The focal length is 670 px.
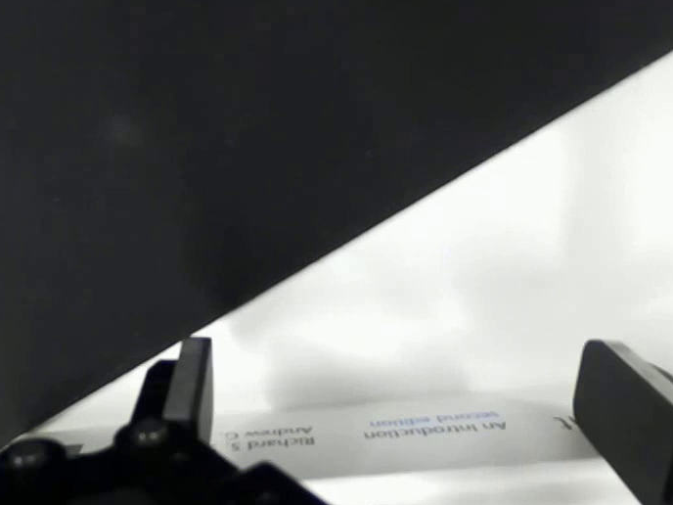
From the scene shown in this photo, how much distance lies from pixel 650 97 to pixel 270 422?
5.09 inches

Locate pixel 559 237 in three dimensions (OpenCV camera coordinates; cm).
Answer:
(5.8, -0.4, 18.6)

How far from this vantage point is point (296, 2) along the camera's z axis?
0.165m

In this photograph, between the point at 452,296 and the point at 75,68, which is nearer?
the point at 75,68

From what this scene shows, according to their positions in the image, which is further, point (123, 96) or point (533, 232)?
point (533, 232)

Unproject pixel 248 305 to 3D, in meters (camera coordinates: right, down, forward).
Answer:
(-0.023, 0.014, 0.176)

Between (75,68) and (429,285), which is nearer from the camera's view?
(75,68)

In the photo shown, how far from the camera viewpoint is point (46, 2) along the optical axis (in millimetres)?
156

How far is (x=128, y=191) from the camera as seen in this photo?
0.166m

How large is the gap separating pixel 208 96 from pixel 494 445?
11.2 centimetres

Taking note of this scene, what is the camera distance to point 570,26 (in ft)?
0.580

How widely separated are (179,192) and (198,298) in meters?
0.028

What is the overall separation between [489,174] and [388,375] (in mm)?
60

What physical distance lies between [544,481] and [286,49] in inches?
4.79

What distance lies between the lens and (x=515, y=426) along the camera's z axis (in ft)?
0.579

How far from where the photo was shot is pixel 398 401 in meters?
0.187

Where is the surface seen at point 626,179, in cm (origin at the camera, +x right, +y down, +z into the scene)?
(7.5, -1.9, 18.6)

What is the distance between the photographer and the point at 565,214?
18.5cm

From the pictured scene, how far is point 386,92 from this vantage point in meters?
0.172

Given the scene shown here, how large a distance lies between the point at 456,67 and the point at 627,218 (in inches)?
2.43

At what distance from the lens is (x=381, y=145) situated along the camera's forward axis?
0.572 feet
